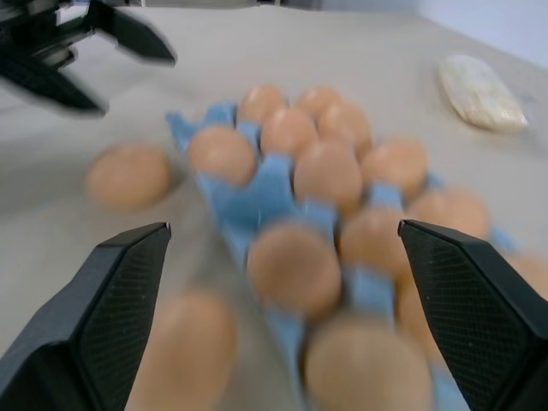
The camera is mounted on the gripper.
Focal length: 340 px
**Question:** Is the separation between point (414, 242) and the camera under 0.2m?
**Answer:** yes

**Question:** the depth at point (265, 185)?
**Answer:** ~0.198m

**Question:** What's the depth to point (123, 263)?
**Answer:** ~0.070m

**Question:** What's the distance between point (265, 185) and point (425, 228)?
**Answer:** ~0.118m

**Question:** If you measured from the camera, would point (479, 362) or point (425, 228) be closer?
**Answer:** point (479, 362)

**Question:** Distance, point (416, 161) to point (414, 242)?
**Answer:** ~0.149m

**Question:** how about point (314, 276), is it farther than 0.2m from the camera
**Answer:** no

**Question:** Find the depth of point (416, 161).
**Answer:** ~0.224m

